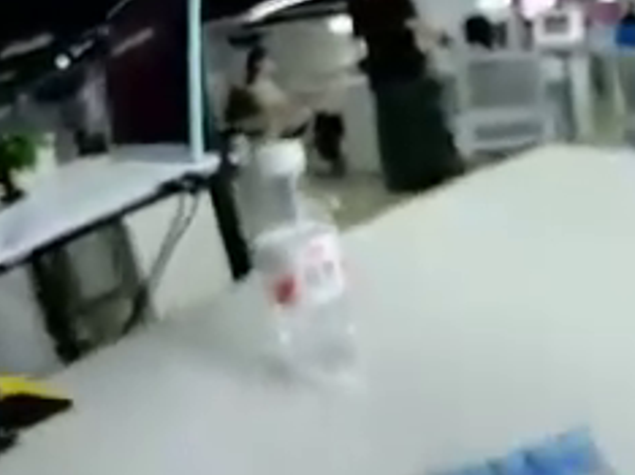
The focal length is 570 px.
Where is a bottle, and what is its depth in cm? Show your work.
Location: (299, 270)
Edge pixels: (276, 143), (320, 378)
Span in the image = sqrt((320 - 276)^2 + (378 - 143)^2) = 239 px
Real span ≈ 18.0 cm
Distance from the camera = focal length * real span / span in the image = 570 * 18.0 / 239 = 42.9 cm
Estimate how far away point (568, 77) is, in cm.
322.5
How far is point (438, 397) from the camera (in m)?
0.393
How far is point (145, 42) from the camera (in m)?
0.627
